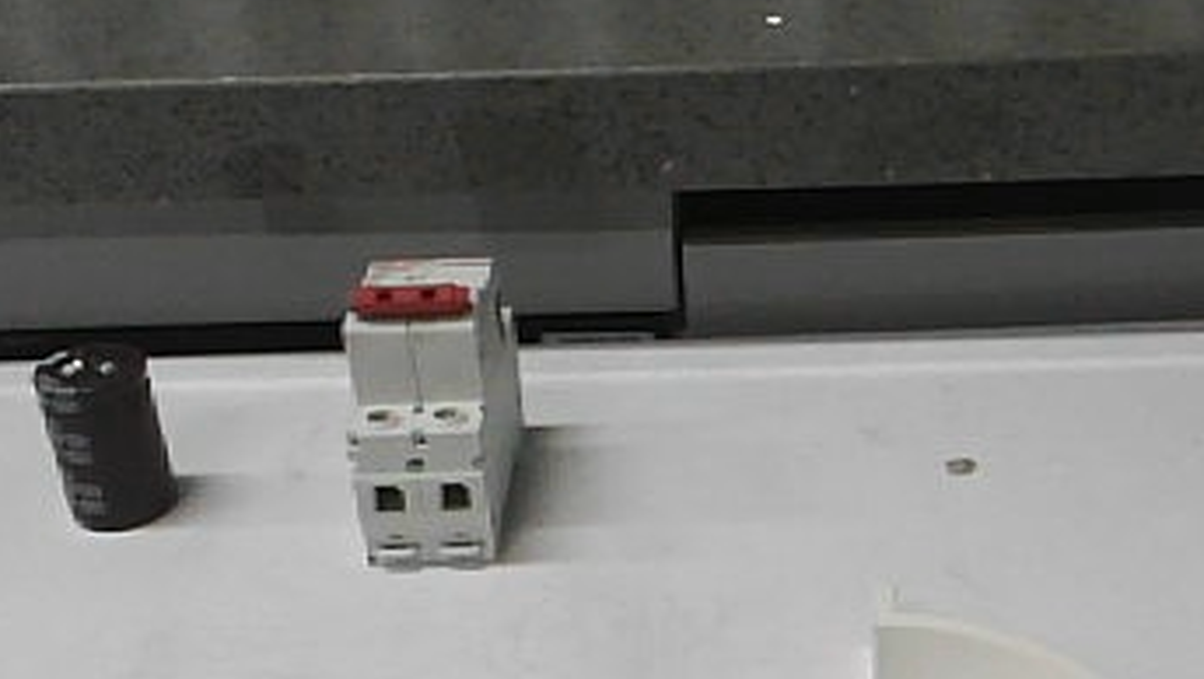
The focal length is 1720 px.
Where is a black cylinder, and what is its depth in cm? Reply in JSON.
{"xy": [92, 386], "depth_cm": 47.5}
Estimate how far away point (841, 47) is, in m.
0.534
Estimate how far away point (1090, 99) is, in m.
0.522
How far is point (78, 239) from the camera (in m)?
0.570
